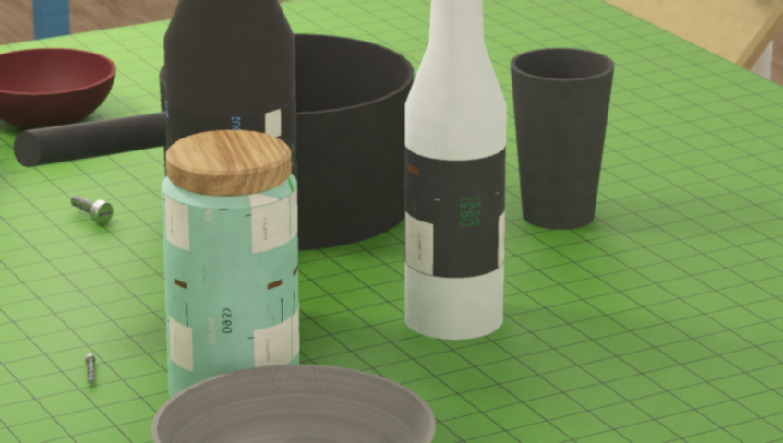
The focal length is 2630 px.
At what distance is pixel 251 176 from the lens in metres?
1.42

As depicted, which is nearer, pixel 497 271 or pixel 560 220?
pixel 497 271

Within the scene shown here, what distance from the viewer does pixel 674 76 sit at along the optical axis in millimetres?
2036

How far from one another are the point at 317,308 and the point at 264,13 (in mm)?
214

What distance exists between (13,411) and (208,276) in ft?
0.48

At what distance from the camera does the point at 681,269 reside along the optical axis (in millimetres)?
1679

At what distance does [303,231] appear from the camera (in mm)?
1702

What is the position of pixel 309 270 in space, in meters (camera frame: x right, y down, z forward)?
(-0.052, 0.032, 1.676)

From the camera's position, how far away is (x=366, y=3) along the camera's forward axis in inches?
87.20

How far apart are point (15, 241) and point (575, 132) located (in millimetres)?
374

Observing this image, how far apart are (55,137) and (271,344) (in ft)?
0.67

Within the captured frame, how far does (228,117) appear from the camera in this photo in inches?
59.03

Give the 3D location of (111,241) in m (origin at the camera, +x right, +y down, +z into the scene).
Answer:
(-0.184, 0.013, 1.722)

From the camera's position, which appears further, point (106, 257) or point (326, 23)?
point (326, 23)

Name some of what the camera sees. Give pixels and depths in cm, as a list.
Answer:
- cup (560, 133): 170.8 cm
- bowl (53, 86): 197.6 cm

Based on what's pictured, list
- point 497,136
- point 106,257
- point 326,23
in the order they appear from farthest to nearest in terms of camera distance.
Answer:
point 326,23
point 106,257
point 497,136

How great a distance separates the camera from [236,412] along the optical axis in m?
1.44

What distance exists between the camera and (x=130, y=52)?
2.09 m
